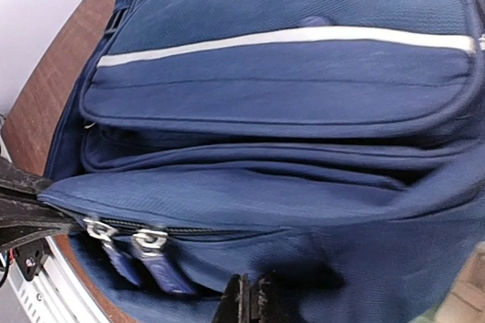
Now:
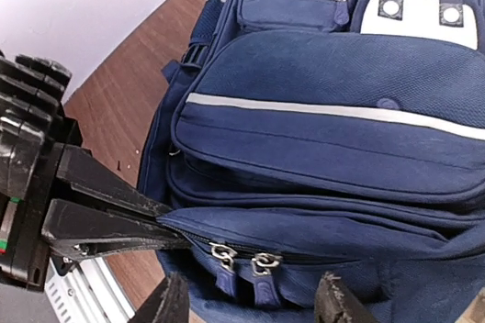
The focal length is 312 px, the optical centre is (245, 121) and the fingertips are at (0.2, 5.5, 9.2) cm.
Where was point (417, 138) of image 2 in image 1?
[355, 54]
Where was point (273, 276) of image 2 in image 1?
[167, 258]
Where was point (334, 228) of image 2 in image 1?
[222, 186]
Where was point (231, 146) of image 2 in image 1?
[130, 103]
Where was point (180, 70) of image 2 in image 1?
[103, 39]
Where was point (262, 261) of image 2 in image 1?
[144, 239]
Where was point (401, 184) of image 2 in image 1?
[334, 115]
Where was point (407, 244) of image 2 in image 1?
[334, 202]
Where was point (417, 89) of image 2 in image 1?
[353, 2]
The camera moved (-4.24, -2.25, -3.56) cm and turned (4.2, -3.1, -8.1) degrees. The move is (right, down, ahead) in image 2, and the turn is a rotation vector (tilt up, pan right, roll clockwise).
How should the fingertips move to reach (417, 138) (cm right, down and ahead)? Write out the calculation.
In image 1: (355, 54)
Lens distortion: too large to triangulate
Depth by eye: about 16.4 cm
Right of the camera: about 10.1 cm
Down from the camera: about 1.0 cm
From the fingertips = (right, down, depth) - fingertips = (10.1, 1.0, 16.4) - (0.2, 5.5, 9.2) = (9.9, -4.5, 7.2) cm
Between the fingers? no
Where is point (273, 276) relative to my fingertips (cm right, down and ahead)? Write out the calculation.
In image 1: (167, 258)
Lens distortion: too large to triangulate
Depth by eye: about 13.2 cm
Right of the camera: about 1.3 cm
Down from the camera: about 7.2 cm
From the fingertips = (right, down, depth) - fingertips = (1.3, 7.2, 13.2) - (0.2, 5.5, 9.2) = (1.1, 1.7, 4.0) cm
Between the fingers? no
